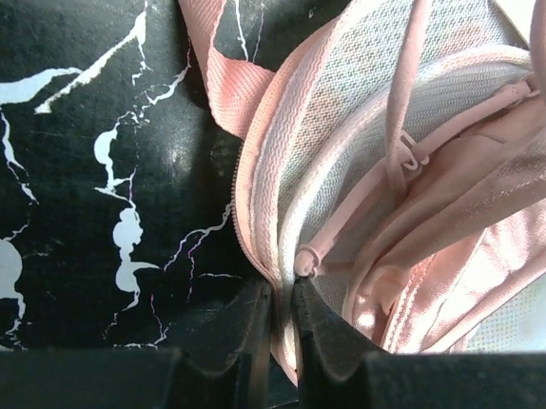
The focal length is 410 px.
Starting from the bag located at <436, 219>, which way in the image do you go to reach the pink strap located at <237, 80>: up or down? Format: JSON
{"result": "up"}
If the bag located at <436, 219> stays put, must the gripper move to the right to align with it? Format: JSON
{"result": true}
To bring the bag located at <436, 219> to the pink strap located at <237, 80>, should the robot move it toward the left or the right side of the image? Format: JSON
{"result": "left"}
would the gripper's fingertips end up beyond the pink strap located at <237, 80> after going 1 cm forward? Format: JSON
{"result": false}
